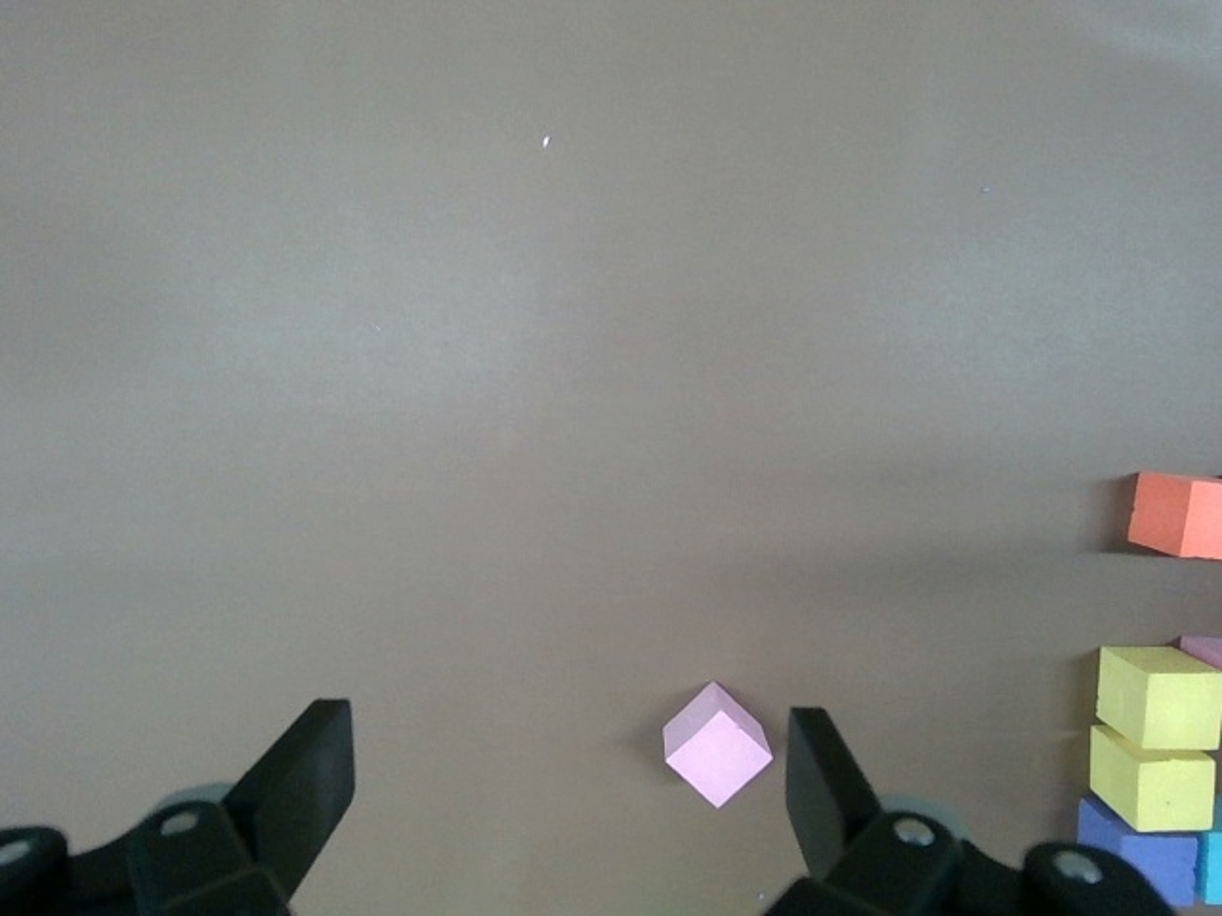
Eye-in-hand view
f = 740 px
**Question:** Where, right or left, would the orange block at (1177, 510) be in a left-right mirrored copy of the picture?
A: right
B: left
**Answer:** B: left

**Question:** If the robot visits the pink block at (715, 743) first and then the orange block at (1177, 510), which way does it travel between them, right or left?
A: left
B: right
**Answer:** B: right

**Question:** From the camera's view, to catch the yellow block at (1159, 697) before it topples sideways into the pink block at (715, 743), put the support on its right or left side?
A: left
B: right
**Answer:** A: left

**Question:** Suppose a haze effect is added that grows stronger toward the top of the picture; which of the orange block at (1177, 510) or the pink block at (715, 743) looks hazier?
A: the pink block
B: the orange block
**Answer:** B: the orange block

